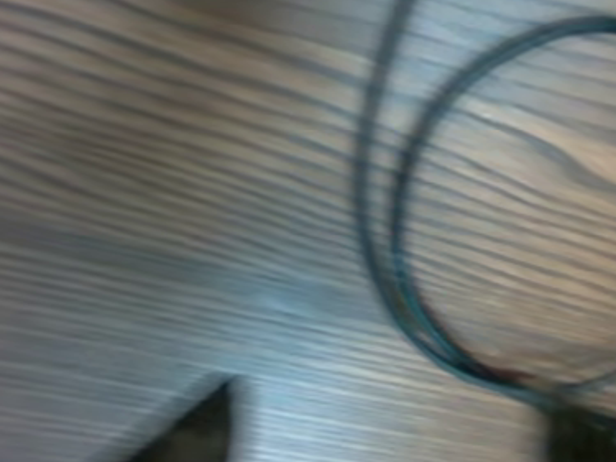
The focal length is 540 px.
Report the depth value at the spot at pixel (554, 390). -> Approx. 7.7 in.
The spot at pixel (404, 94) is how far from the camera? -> Approx. 6.2 in.
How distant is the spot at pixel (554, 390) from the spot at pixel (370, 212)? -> Approx. 4.1 in.
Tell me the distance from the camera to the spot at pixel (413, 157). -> Approx. 6.4 in.
